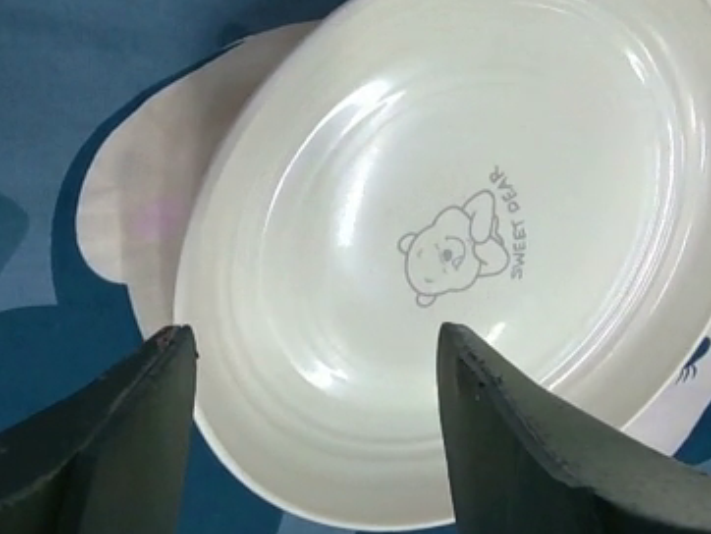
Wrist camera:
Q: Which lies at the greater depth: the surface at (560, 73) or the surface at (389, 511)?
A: The farther one is the surface at (389, 511).
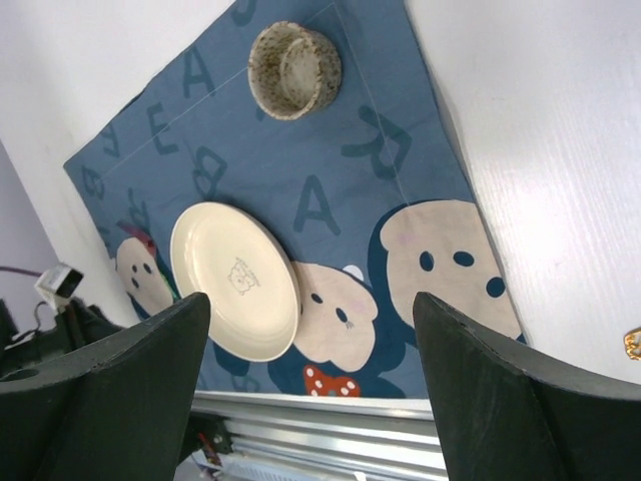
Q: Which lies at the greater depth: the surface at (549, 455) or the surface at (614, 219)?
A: The farther one is the surface at (614, 219).
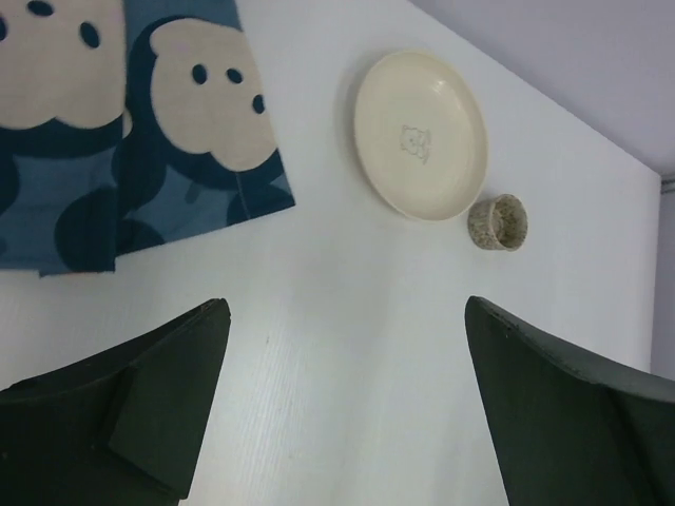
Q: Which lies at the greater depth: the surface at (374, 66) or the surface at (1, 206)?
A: The farther one is the surface at (374, 66).
